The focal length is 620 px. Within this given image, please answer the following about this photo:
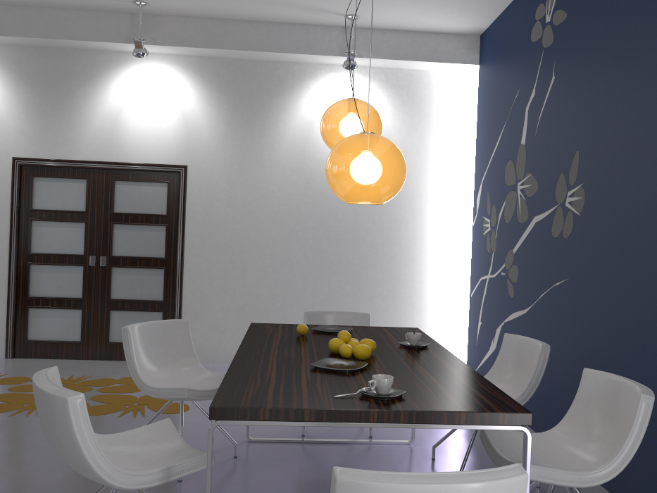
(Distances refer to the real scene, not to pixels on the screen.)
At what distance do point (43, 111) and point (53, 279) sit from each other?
172 cm

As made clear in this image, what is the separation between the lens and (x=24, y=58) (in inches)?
253

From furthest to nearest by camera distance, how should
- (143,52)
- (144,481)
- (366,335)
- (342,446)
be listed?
(143,52)
(342,446)
(366,335)
(144,481)

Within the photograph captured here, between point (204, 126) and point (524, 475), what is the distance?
558 centimetres

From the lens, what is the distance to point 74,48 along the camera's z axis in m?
6.44

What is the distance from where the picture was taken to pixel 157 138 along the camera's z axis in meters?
6.51

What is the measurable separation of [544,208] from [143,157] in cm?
406

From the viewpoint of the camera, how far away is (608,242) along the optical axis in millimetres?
3600

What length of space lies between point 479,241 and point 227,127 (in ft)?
9.31

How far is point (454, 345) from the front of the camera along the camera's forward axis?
6.71 meters

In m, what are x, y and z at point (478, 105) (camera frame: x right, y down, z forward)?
(1.53, -1.44, 6.34)

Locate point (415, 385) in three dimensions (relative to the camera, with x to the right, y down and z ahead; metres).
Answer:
(0.35, 0.57, 2.54)

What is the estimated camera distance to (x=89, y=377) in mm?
5759

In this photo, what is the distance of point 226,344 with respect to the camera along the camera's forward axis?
259 inches

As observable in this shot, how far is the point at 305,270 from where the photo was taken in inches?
260

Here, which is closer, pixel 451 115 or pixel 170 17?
pixel 170 17

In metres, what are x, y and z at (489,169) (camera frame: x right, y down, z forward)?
(1.53, -0.73, 5.91)

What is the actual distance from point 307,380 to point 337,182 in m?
0.84

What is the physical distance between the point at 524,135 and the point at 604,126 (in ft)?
4.32

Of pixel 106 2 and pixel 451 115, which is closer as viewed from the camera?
pixel 106 2

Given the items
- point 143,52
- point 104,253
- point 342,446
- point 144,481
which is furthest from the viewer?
point 104,253

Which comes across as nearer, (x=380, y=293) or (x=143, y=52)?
(x=143, y=52)

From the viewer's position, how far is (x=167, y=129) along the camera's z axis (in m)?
6.51
